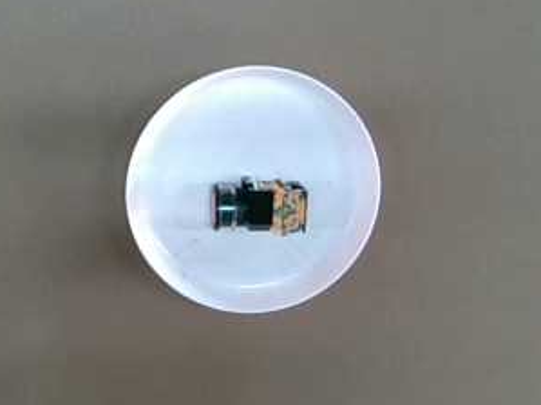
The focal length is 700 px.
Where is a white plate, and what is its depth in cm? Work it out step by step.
Pixel: (265, 122)
Endpoints: (127, 189), (380, 189)
Size in the image = 380 - 127 = 253 px
Actual size: about 18.4 cm
Depth = focal length * actual size / size in the image = 700 * 18.4 / 253 = 50.9 cm
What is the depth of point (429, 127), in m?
0.520
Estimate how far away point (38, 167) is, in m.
0.514
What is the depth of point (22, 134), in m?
0.508
